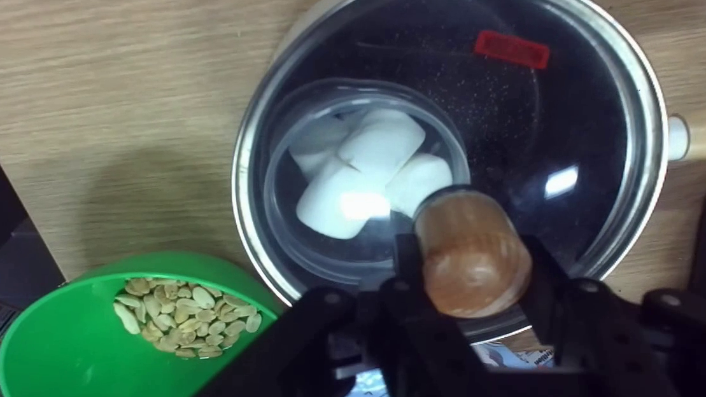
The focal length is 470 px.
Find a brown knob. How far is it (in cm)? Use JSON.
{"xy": [477, 268], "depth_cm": 14.8}
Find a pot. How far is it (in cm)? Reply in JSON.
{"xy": [570, 139], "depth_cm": 19.1}
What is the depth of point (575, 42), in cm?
17.0
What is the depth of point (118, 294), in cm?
28.9
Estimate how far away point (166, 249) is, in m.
0.284
